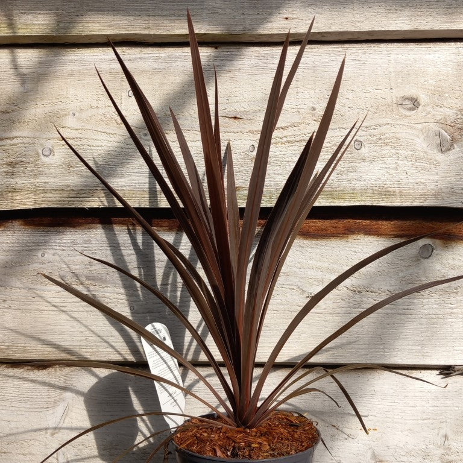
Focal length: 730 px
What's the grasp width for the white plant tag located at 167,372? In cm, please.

3.6 centimeters

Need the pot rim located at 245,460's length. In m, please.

0.157 meters

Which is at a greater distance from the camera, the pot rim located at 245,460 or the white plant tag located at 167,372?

the white plant tag

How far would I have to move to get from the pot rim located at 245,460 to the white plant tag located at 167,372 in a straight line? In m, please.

0.207 meters

